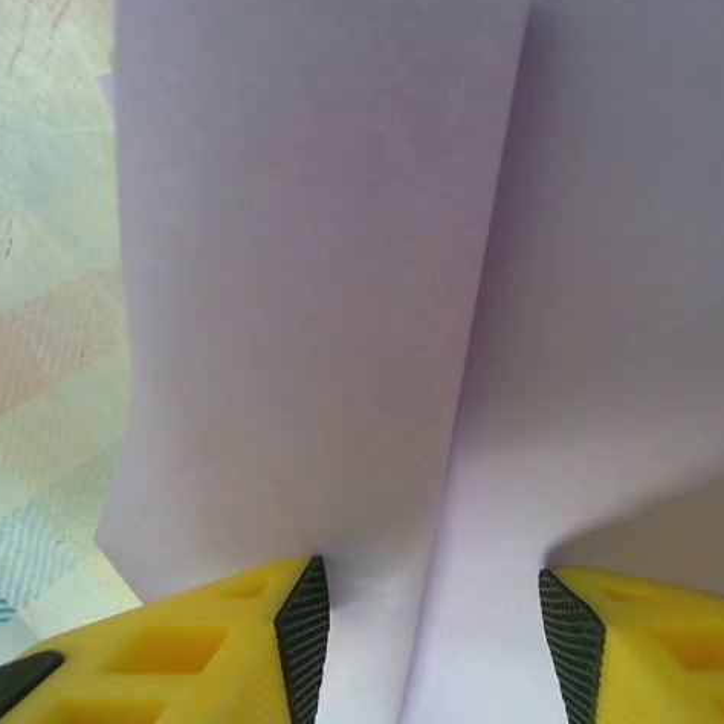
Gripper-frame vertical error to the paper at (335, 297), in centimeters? Move 4.5 centimeters up.
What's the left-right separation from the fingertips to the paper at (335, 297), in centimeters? 1.4 centimeters to the left, approximately.
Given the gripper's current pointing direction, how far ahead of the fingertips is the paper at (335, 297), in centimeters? The paper at (335, 297) is 0.6 centimeters ahead.
